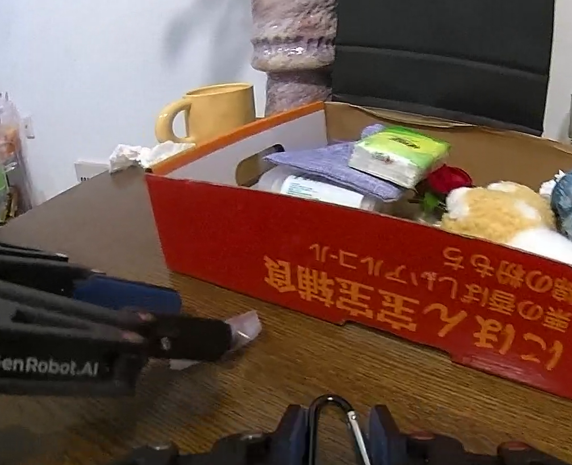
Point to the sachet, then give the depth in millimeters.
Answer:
(246,329), 206 millimeters

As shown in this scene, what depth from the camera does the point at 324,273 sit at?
7.96 inches

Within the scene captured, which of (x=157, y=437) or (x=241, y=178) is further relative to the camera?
(x=241, y=178)

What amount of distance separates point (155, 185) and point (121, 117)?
2.862 feet

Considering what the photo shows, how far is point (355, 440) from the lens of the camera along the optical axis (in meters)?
0.150

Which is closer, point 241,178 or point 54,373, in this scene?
point 54,373

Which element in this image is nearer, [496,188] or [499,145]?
[496,188]

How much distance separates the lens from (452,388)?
17.1 centimetres

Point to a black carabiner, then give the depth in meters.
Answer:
[339,457], 0.143 meters

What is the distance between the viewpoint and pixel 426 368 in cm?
18.4

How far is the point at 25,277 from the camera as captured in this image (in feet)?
0.535

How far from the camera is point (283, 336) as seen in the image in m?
0.212

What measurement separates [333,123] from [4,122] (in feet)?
5.279

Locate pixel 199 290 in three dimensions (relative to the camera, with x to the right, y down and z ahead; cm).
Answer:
(-5.4, 3.4, 25.6)

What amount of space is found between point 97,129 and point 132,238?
905 millimetres

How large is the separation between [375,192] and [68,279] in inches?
7.08

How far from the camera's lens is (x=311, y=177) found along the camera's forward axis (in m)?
0.285

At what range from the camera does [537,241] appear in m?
0.186

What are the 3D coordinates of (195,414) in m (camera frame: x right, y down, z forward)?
(-0.042, 0.078, 0.171)
